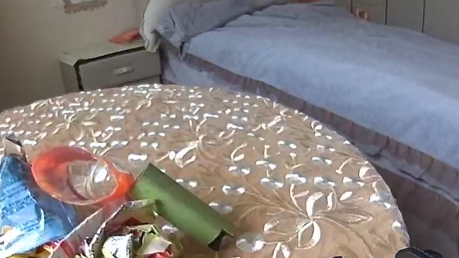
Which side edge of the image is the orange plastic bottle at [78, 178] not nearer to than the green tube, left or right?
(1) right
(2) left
1
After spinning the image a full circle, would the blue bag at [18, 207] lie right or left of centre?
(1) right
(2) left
2
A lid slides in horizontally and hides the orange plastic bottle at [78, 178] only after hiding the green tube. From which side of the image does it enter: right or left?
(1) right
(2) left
1
